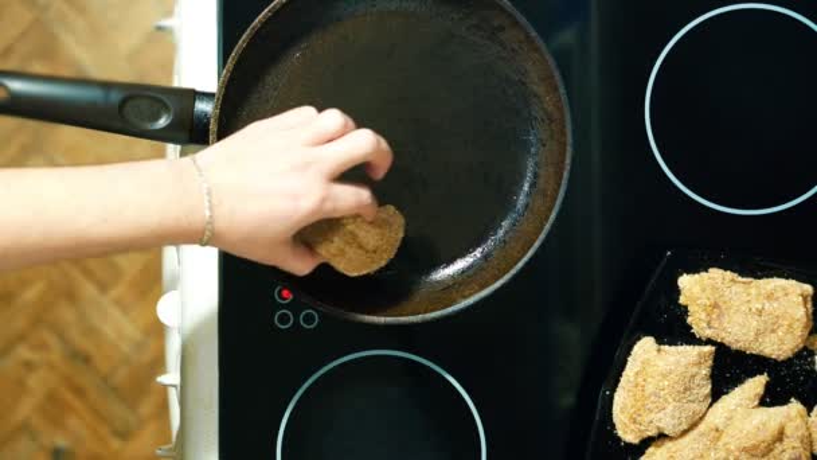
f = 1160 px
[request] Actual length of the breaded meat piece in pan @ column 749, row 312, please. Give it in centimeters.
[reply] 9.8 cm.
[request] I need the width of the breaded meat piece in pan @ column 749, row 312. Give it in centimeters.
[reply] 5.3 cm.
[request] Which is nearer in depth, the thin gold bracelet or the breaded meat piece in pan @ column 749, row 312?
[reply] The thin gold bracelet.
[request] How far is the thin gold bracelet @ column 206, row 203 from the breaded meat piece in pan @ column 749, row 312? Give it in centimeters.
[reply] 40.7 cm.
